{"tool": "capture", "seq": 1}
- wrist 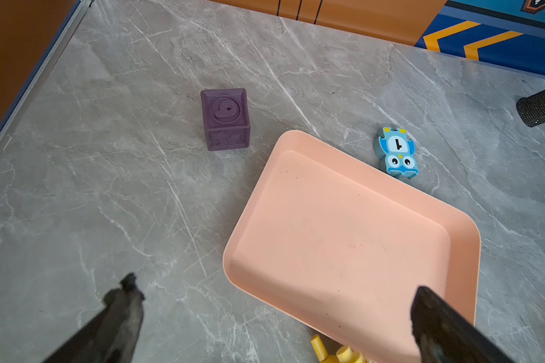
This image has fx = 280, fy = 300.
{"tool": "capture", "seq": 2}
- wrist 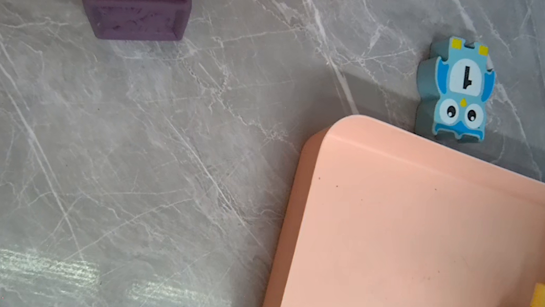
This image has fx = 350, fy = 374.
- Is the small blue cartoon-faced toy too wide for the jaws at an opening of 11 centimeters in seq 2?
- no
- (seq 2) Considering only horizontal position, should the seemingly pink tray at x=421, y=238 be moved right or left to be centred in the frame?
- left
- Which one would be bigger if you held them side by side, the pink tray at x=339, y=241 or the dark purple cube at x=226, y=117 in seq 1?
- the pink tray
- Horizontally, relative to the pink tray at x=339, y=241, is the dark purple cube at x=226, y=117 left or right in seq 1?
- left
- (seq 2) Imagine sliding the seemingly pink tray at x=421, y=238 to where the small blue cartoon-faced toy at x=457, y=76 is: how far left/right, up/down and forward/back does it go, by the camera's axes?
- 1.5 centimeters to the right, 11.6 centimeters up, 1.9 centimeters back
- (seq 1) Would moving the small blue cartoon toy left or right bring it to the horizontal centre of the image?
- left
